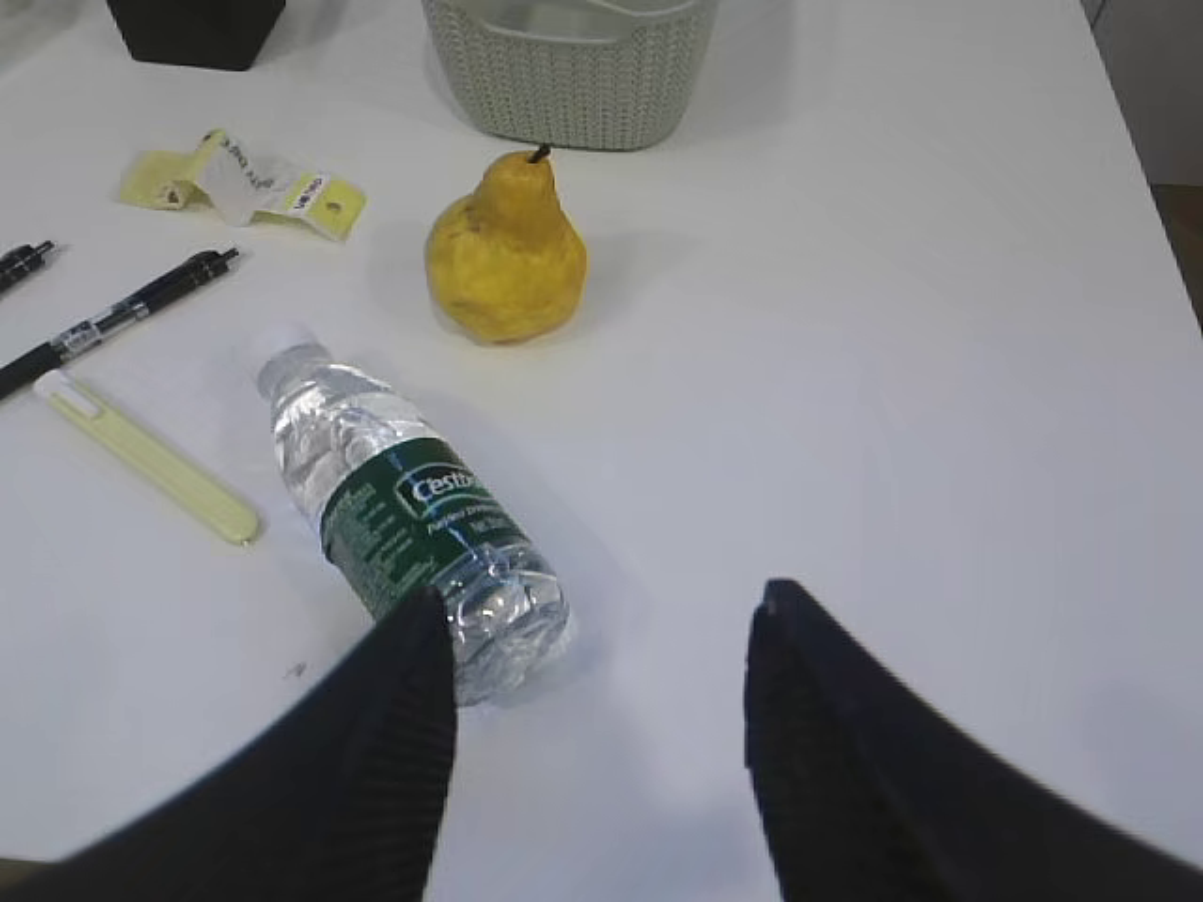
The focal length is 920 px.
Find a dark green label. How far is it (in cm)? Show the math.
Position in the image: (403, 517)
Endpoints: (333, 561), (479, 482)
Size in pixels = sqrt((479 - 333)^2 + (561 - 482)^2) = 166 px
Actual size: about 5.8 cm
Distance = focal length * actual size / size in pixels = 920 * 5.8 / 166 = 32.1 cm
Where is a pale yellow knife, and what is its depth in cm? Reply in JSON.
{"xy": [198, 493], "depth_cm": 38.2}
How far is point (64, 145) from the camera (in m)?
0.515
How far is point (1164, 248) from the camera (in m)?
0.469
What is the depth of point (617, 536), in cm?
37.9
